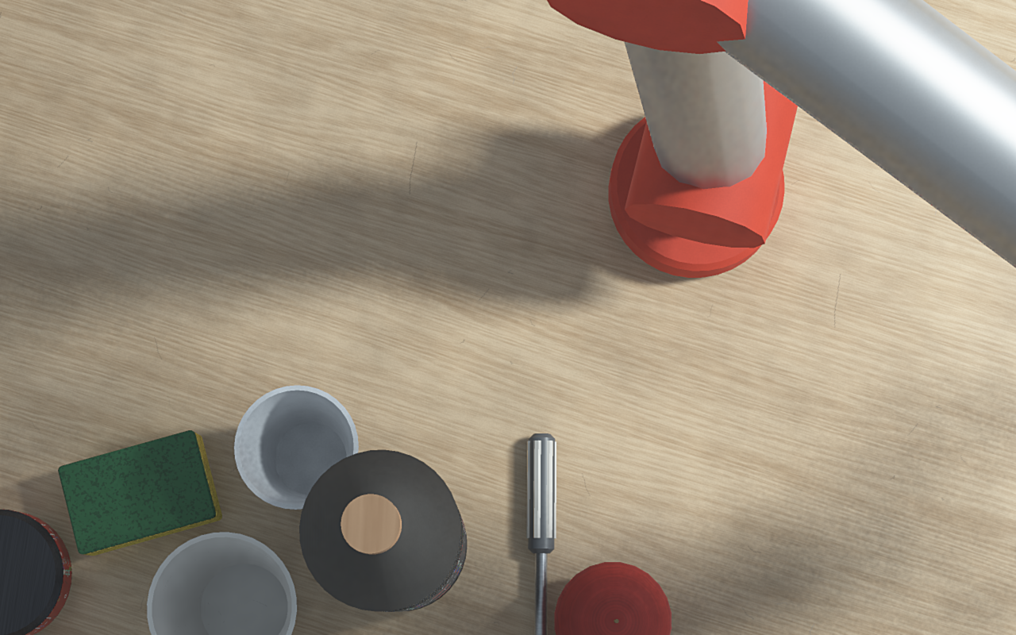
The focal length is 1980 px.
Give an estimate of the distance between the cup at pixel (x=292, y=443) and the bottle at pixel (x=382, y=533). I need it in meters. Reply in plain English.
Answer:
That's roughly 0.32 m.
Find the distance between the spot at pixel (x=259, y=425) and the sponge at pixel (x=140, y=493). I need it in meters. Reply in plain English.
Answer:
That's roughly 0.09 m.
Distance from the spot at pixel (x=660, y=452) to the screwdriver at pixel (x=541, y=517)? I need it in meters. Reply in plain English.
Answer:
0.09 m
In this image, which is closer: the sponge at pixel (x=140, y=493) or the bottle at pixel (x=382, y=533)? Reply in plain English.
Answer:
Going with the bottle.
